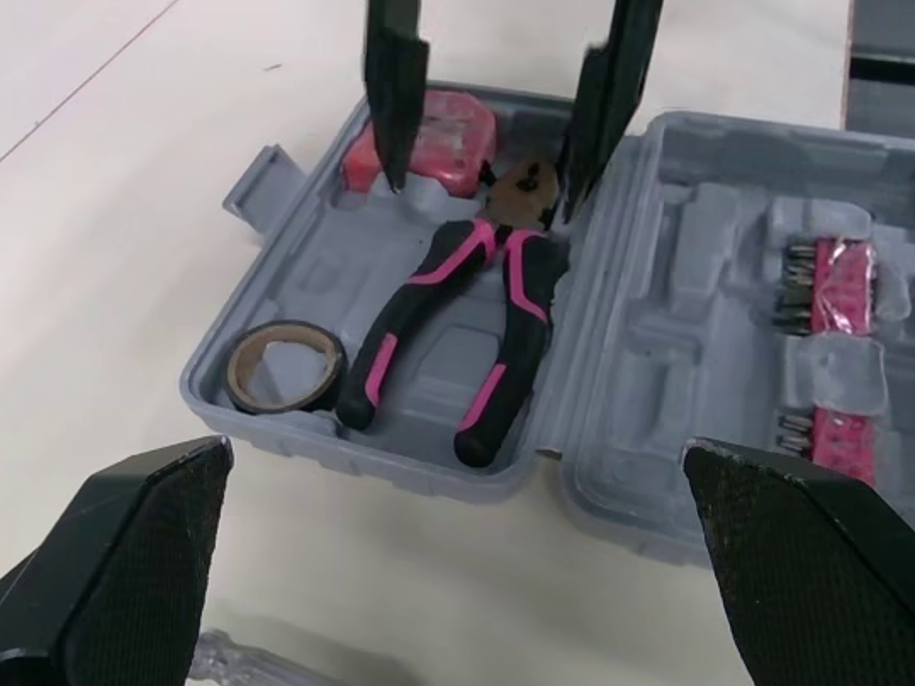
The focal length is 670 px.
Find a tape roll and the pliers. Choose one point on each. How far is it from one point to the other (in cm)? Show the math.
Tape roll: at (296, 331), depth ≈ 24.6 cm
Pliers: at (522, 199), depth ≈ 27.1 cm
Difference in the image plane ≈ 10.4 cm
Depth difference = 27.1 - 24.6 = 2.5 cm
Straight-line distance = √(difference in the image plane² + depth difference²) = √(10.4² + 2.5²) = 10.7 cm
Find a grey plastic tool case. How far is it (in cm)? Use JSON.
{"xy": [669, 355], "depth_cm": 23.0}
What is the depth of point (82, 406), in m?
0.250
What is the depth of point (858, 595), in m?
0.065
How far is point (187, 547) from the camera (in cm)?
8.2
